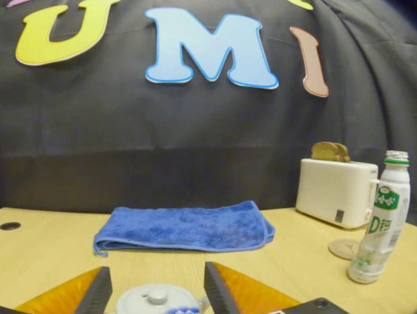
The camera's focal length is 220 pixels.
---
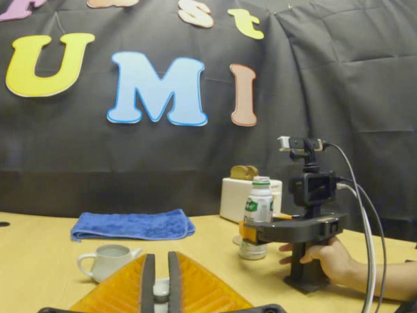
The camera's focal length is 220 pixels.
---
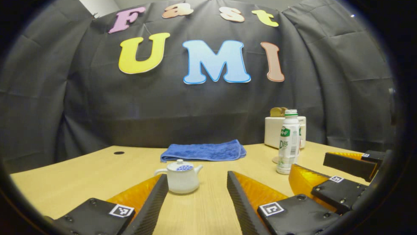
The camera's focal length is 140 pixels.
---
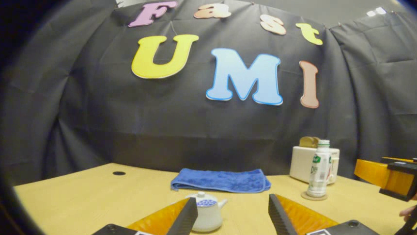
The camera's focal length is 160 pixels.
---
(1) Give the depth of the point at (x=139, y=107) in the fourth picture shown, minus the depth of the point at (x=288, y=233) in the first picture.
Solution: 26.0cm
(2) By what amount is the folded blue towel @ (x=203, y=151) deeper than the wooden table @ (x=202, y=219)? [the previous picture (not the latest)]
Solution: About 36.4cm
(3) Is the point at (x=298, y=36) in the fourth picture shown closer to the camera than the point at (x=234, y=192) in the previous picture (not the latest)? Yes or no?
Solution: No
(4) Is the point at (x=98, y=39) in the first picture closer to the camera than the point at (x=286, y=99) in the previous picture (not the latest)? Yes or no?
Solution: Yes
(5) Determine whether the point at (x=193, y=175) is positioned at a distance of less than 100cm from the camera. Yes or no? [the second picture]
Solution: Yes
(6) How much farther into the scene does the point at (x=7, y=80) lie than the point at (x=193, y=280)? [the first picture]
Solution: About 13.6cm
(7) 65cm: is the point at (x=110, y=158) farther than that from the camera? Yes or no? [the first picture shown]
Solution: No
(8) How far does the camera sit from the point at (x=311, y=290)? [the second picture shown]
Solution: About 28.7cm
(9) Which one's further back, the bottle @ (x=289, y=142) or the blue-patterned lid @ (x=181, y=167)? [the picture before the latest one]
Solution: The bottle
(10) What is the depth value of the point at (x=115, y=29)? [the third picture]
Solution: About 68.1cm
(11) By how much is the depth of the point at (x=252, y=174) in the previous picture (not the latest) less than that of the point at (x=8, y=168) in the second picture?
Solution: 16.1cm
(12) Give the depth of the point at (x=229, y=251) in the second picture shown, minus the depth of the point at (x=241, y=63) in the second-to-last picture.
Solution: -22.8cm
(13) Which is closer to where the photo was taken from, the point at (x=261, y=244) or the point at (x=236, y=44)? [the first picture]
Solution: The point at (x=261, y=244)
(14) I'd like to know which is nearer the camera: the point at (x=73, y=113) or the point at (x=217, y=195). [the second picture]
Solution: The point at (x=73, y=113)
